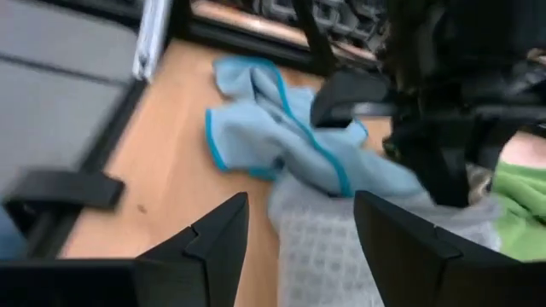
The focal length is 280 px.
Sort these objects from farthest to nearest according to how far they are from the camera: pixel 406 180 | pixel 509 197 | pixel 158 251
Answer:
pixel 509 197 > pixel 406 180 > pixel 158 251

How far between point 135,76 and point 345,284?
0.907ft

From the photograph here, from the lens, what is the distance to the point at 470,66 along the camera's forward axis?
0.16 meters

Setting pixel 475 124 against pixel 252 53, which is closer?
pixel 475 124

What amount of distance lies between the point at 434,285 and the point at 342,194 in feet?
0.53

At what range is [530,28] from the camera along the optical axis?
13.1cm

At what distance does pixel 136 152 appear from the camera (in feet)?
0.72

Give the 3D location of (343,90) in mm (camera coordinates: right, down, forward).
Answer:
(39, -37, 157)

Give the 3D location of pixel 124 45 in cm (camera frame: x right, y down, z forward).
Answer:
(-17.5, -12.9, 32.1)

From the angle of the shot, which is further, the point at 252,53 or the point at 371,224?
the point at 252,53

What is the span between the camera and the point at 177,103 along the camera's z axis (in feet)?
0.91

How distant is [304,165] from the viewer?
0.22 meters

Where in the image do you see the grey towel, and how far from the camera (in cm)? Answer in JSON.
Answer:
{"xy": [328, 247], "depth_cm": 17.8}

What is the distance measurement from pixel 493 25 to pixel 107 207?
24.4 centimetres

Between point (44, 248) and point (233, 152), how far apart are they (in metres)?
0.13

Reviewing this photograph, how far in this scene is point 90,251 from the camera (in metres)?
0.16

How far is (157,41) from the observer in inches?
11.76

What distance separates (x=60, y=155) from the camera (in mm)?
195
